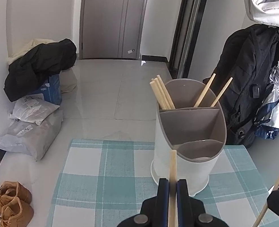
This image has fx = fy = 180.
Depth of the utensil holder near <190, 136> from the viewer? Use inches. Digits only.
11.2
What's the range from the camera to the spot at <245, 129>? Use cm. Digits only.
44.2
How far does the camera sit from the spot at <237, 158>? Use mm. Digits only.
369
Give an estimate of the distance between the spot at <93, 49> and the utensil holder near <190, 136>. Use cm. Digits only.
238.6
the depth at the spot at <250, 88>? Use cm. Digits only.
41.2
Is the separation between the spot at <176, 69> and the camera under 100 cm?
no
